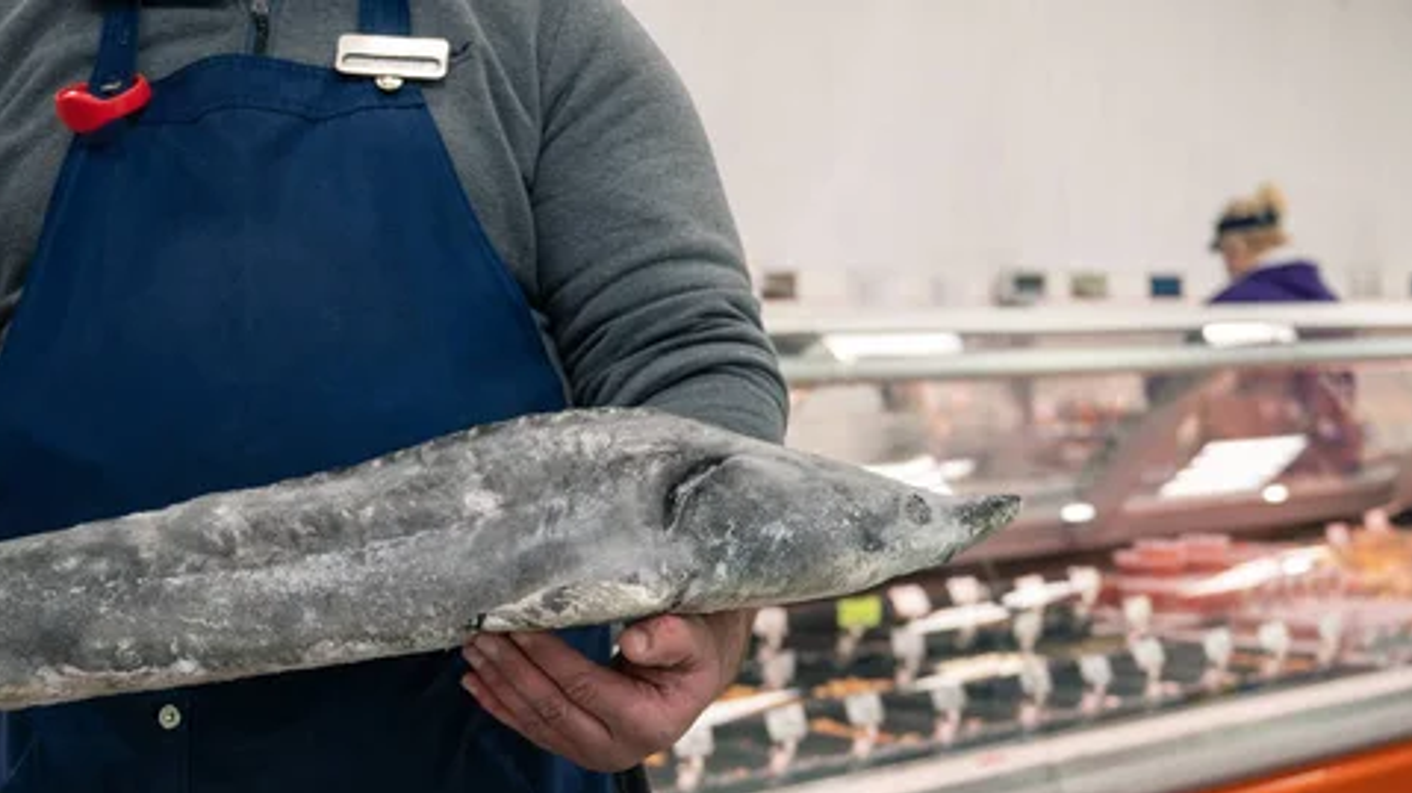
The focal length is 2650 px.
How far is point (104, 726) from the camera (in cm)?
173.3
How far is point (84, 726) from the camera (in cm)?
173.7
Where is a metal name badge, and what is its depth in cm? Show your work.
Position in the image: (393, 57)
Edges: (337, 57), (449, 60)
Apparent size = sqrt((449 - 337)**2 + (60 - 57)**2) = 112 px
Actual size ~ 7.3 cm
Distance from the camera = focal length * actual size / apparent size = 2650 * 7.3 / 112 = 172.7 cm
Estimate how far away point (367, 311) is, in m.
1.699
